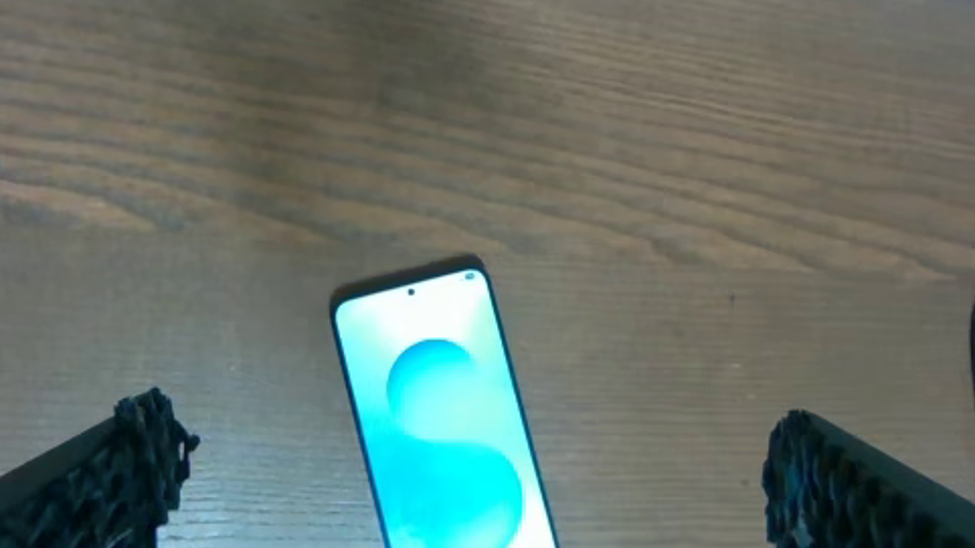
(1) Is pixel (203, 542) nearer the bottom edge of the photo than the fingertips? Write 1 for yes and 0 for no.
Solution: 1
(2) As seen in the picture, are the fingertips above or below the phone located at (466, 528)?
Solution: above
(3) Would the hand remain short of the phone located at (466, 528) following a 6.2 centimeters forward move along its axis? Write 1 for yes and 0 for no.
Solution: 1
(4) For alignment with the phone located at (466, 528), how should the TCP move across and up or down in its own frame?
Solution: left by 0.3 centimeters and down by 17.9 centimeters
